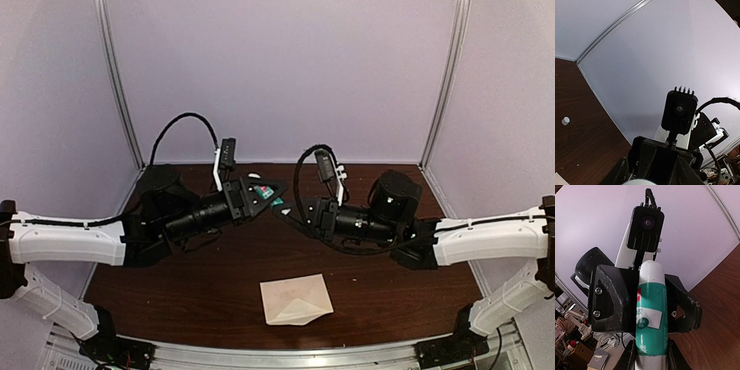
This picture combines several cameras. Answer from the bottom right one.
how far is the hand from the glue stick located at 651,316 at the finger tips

3.0 cm

